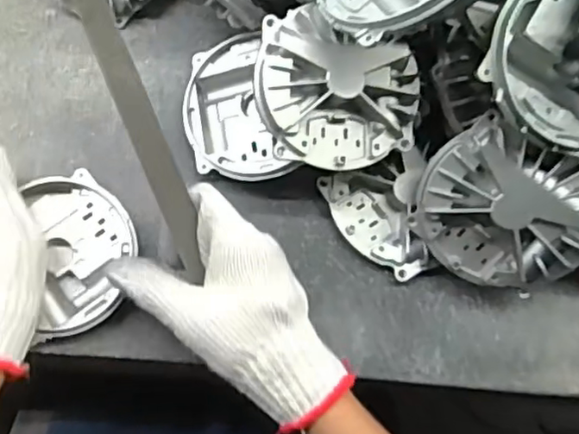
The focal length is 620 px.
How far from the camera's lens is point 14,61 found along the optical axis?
45.6cm

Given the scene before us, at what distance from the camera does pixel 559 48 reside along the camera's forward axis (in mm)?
391

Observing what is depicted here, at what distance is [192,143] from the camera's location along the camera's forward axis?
1.490 ft

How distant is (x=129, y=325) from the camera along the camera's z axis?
0.423m

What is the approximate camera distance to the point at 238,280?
1.208ft

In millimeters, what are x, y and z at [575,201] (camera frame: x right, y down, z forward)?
(168, -11, 422)

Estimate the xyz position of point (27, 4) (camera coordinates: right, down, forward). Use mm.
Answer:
(-219, -177, 471)

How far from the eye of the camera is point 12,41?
1.513 feet

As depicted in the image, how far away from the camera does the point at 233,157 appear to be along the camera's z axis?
447 mm

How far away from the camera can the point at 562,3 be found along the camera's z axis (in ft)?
1.286

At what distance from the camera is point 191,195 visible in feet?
1.261

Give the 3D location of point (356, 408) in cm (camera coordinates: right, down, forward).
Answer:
(3.5, 11.4, 39.4)
